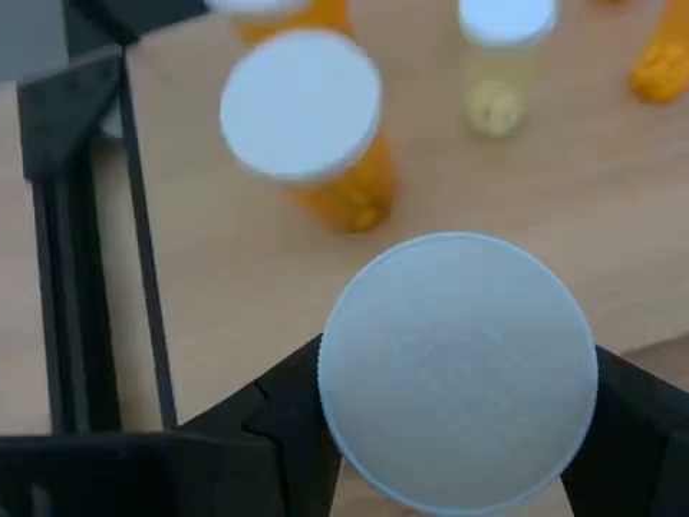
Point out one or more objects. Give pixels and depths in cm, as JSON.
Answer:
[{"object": "white-capped bottle", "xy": [455, 375], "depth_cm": 7.1}]

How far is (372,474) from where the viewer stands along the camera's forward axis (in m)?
0.07

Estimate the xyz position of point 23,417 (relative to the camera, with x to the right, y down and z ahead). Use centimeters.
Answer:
(-16.1, 8.0, 25.2)

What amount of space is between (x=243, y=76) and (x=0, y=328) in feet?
0.74

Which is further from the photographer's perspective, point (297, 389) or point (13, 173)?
point (13, 173)

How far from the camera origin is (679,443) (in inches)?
2.02

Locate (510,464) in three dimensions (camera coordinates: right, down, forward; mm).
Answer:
(25, 31, 66)

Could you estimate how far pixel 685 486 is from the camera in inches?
1.96

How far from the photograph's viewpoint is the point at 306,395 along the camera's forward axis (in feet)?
0.23

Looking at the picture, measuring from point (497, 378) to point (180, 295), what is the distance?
0.16 meters

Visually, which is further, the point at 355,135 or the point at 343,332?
the point at 355,135

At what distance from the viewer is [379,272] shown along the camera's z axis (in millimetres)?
78

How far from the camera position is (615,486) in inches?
2.54

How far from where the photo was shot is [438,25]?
0.657 feet

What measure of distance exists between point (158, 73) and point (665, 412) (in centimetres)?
24.4

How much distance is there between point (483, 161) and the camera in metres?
0.18

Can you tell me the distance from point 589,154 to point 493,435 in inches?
5.59

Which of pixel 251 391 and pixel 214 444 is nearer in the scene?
pixel 214 444
